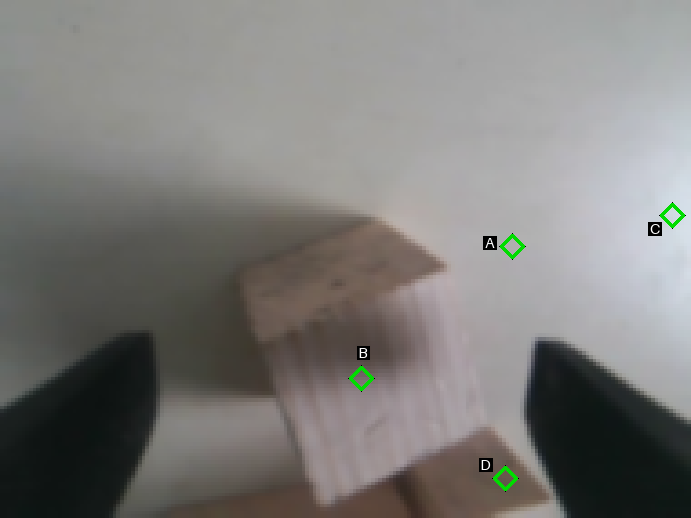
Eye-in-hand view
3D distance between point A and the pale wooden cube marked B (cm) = 9.0
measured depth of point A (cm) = 19.3
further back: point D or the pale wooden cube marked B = point D
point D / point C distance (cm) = 12.1
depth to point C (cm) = 21.2
